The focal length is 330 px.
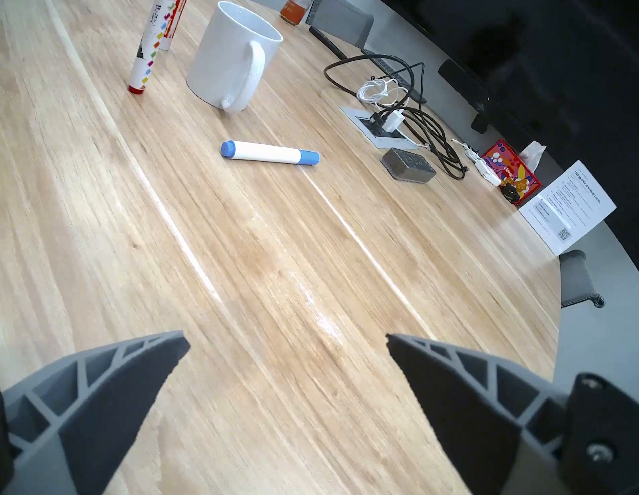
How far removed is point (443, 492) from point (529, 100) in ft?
4.29

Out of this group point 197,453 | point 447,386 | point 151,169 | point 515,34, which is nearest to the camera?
point 447,386

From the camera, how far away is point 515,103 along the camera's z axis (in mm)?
1140

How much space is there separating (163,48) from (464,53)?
1205 millimetres

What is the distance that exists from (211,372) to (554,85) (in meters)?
1.39

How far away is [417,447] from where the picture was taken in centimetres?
24.4

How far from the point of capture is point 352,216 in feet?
1.30

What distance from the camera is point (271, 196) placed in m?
0.33

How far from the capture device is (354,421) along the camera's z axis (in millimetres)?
226

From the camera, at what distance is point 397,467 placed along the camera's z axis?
22.3cm

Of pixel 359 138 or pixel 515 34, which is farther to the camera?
pixel 515 34

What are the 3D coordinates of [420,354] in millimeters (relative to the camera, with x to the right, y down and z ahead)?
(30, 31, 95)

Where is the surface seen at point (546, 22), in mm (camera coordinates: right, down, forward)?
(811, -781, 995)

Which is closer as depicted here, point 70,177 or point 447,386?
point 447,386

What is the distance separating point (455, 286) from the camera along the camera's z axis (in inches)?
17.87

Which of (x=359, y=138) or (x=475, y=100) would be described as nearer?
(x=359, y=138)

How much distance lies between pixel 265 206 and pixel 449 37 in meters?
1.30

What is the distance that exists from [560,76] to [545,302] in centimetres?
85.4

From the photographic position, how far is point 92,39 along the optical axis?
306mm

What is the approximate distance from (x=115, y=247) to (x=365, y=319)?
21.2 cm

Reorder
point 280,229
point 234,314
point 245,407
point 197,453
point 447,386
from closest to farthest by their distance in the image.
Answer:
point 447,386 < point 197,453 < point 245,407 < point 234,314 < point 280,229

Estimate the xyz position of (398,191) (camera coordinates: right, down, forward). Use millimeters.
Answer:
(129, -91, 540)

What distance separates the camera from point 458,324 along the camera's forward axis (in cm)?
39.5
